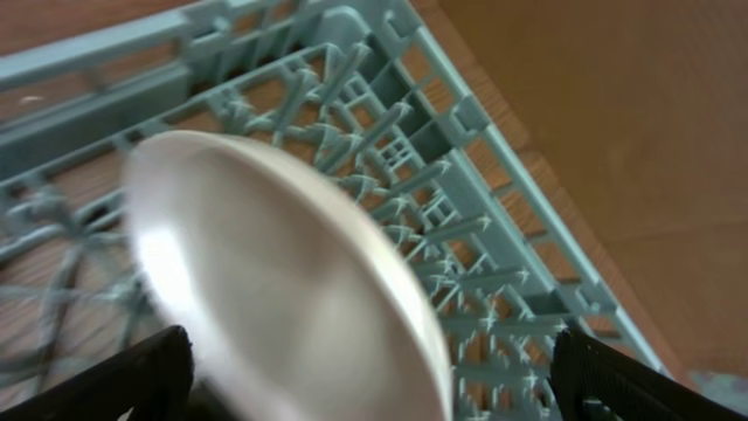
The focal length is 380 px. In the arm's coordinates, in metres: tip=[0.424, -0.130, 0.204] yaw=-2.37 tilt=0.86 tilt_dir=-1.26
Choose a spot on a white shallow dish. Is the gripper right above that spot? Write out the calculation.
White shallow dish: at (284, 282)
Going straight down, the gripper lands at: (264, 339)
Error right in the picture ≈ -0.002 m
Error up in the picture ≈ 0.025 m
Picture right, in the arm's axes = (cos(yaw), sin(yaw)) = (cos(-2.37), sin(-2.37)) = (-0.717, -0.697)
Picture up, in the arm's axes = (-sin(yaw), cos(yaw)) = (0.697, -0.717)
Move = error right × picture right + error up × picture up = -0.002 × (-0.717, -0.697) + 0.025 × (0.697, -0.717) = (0.019, -0.017) m
New position = tip + move = (0.424, -0.130) + (0.019, -0.017) = (0.443, -0.147) m
Length of the move = √(0.019² + (-0.017)²) = 0.025 m
Lined up (within 0.02 m)? 0.025 ≥ 0.02, so no
